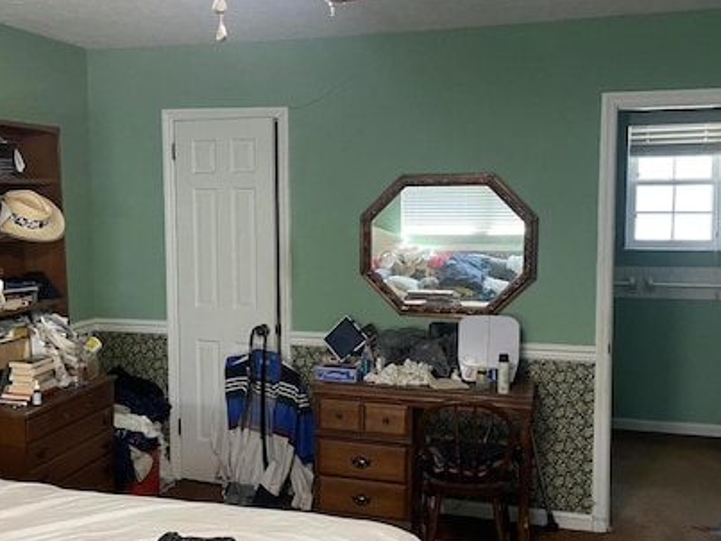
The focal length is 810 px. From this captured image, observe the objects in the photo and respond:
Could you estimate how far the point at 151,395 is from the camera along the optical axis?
4.30 m

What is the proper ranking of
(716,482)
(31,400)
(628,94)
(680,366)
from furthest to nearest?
(680,366) > (716,482) > (628,94) > (31,400)

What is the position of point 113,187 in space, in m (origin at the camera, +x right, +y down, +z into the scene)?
(-1.40, -0.47, 4.46)

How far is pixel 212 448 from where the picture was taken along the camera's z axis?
4487mm

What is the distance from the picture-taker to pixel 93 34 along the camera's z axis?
3936mm

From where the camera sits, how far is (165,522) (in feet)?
7.53

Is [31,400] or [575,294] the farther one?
[575,294]

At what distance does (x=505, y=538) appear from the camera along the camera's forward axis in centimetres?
345

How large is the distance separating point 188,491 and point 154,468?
0.36 meters

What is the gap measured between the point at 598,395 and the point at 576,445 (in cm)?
27

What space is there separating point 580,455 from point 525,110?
5.52ft

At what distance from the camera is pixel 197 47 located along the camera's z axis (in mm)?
4276

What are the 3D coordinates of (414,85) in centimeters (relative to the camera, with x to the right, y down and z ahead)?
(26, -92, 407)

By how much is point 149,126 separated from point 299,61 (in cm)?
92

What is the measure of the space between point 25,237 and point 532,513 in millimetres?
2731

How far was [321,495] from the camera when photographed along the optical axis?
12.3 feet

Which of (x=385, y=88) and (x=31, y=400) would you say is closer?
(x=31, y=400)

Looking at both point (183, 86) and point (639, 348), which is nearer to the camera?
point (183, 86)

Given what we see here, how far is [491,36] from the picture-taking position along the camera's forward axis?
13.0 feet

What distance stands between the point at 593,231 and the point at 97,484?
8.51 feet

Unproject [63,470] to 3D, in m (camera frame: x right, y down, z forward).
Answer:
(-1.26, 0.85, 3.34)

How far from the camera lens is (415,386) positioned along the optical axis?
3.73 meters

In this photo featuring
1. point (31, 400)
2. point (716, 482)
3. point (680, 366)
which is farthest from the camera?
point (680, 366)
